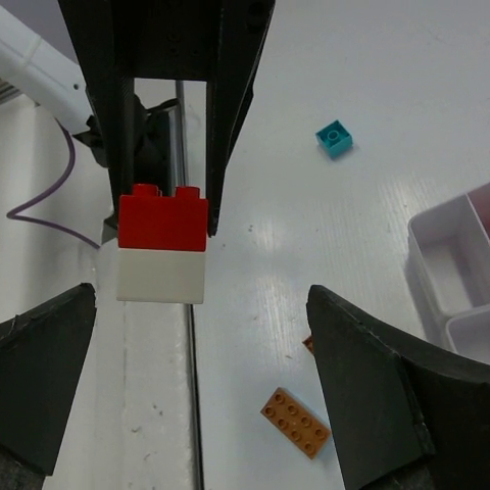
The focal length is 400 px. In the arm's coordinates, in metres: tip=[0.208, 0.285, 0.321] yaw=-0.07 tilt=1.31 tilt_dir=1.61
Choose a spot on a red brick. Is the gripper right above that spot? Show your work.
Red brick: at (162, 219)
Going straight down, the gripper lands at: (200, 292)
Gap right in the image ≈ -0.007 m
Gap up in the image ≈ 0.023 m
Image right, in the arm's axes = (cos(yaw), sin(yaw)) = (cos(-0.07), sin(-0.07)) = (0.998, -0.070)
Image up, in the arm's axes = (-sin(yaw), cos(yaw)) = (0.070, 0.998)
Move = gap right · image right + gap up · image up = -0.007 · (0.998, -0.070) + 0.023 · (0.070, 0.998) = (-0.005, 0.023) m
New position = tip + move = (0.208, 0.285) + (-0.005, 0.023) = (0.203, 0.308) m
Length of the move = √((-0.005)² + 0.023²) = 0.024 m
Lined up (within 0.02 m)? 0.024 ≥ 0.02, so no
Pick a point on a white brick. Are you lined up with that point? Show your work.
White brick: at (160, 276)
Going straight down, the gripper lands at: (200, 292)
Gap right in the image ≈ -0.010 m
Gap up in the image ≈ 0.003 m
Image right, in the arm's axes = (cos(yaw), sin(yaw)) = (cos(-0.07), sin(-0.07)) = (0.998, -0.070)
Image up, in the arm's axes = (-sin(yaw), cos(yaw)) = (0.070, 0.998)
Move = gap right · image right + gap up · image up = -0.010 · (0.998, -0.070) + 0.003 · (0.070, 0.998) = (-0.010, 0.004) m
New position = tip + move = (0.208, 0.285) + (-0.010, 0.004) = (0.198, 0.289) m
Length of the move = √((-0.010)² + 0.004²) = 0.011 m
Lined up (within 0.02 m)? 0.011 < 0.02, so yes
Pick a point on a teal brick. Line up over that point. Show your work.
Teal brick: at (333, 138)
Going straight down, the gripper lands at: (200, 292)
Gap right in the image ≈ 0.034 m
Gap up in the image ≈ 0.275 m
Image right, in the arm's axes = (cos(yaw), sin(yaw)) = (cos(-0.07), sin(-0.07)) = (0.998, -0.070)
Image up, in the arm's axes = (-sin(yaw), cos(yaw)) = (0.070, 0.998)
Move = gap right · image right + gap up · image up = 0.034 · (0.998, -0.070) + 0.275 · (0.070, 0.998) = (0.053, 0.272) m
New position = tip + move = (0.208, 0.285) + (0.053, 0.272) = (0.261, 0.557) m
Length of the move = √(0.053² + 0.272²) = 0.277 m
Lined up before moving (within 0.02 m)? 0.277 ≥ 0.02, so no
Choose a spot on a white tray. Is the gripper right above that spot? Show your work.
White tray: at (436, 217)
Going straight down, the gripper lands at: (200, 292)
Gap right in the image ≈ 0.117 m
Gap up in the image ≈ 0.124 m
Image right, in the arm's axes = (cos(yaw), sin(yaw)) = (cos(-0.07), sin(-0.07)) = (0.998, -0.070)
Image up, in the arm's axes = (-sin(yaw), cos(yaw)) = (0.070, 0.998)
Move = gap right · image right + gap up · image up = 0.117 · (0.998, -0.070) + 0.124 · (0.070, 0.998) = (0.125, 0.116) m
New position = tip + move = (0.208, 0.285) + (0.125, 0.116) = (0.333, 0.401) m
Length of the move = √(0.125² + 0.116²) = 0.171 m
Lined up (within 0.02 m)? 0.171 ≥ 0.02, so no
